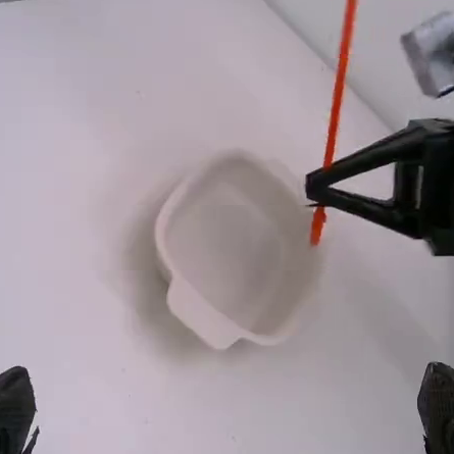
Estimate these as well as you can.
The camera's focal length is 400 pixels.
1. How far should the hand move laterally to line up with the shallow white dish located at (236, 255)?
Right: 0.9 cm.
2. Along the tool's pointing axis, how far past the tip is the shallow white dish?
26.3 cm.
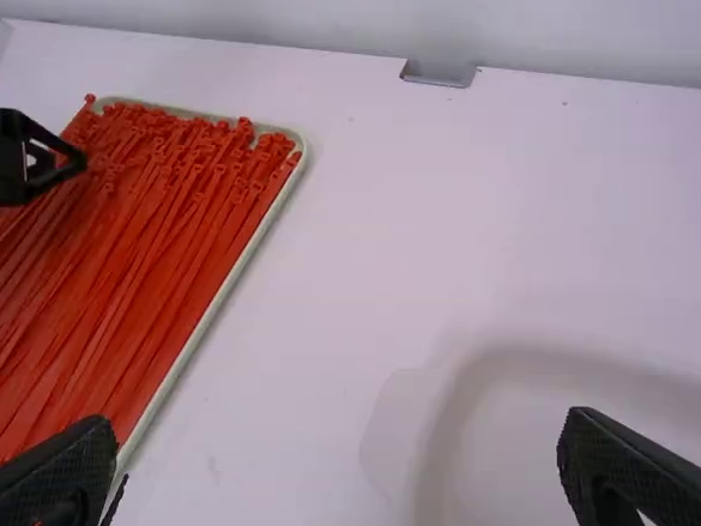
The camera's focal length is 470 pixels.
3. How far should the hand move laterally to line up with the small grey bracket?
Right: 7.5 cm.
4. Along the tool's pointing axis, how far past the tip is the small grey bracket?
38.8 cm.
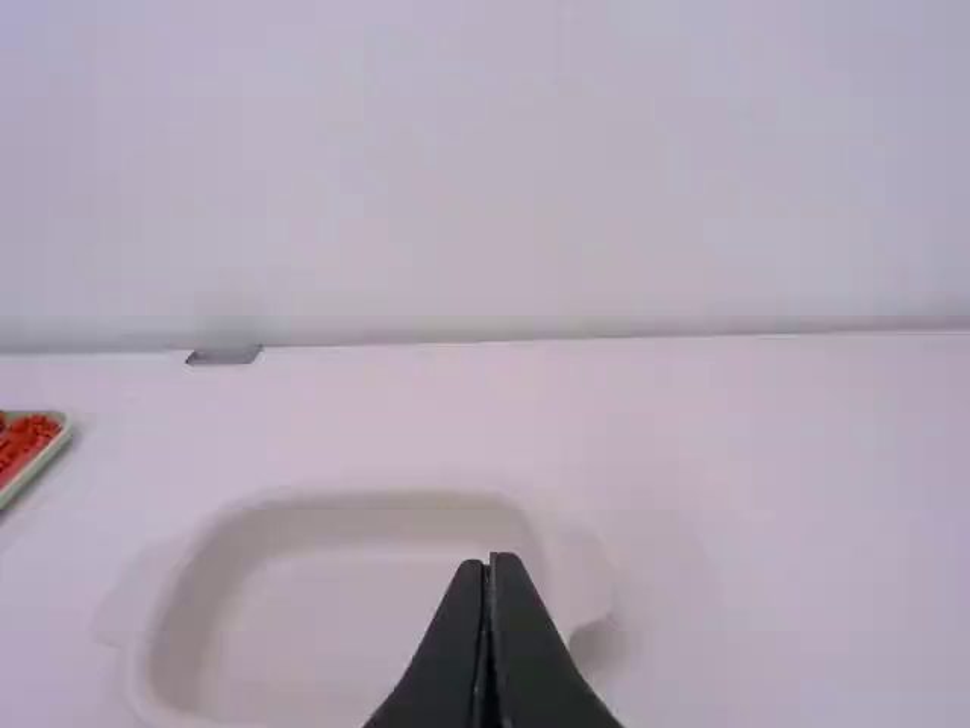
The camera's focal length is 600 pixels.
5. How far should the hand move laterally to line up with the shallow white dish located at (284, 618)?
Left: 10.8 cm.
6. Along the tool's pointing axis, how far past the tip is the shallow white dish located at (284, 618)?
15.2 cm.
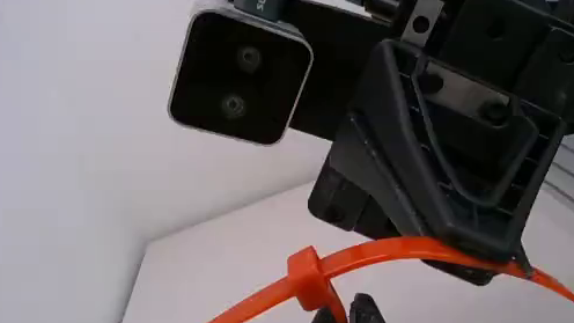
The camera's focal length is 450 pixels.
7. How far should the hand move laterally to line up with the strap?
Left: 0.8 cm.
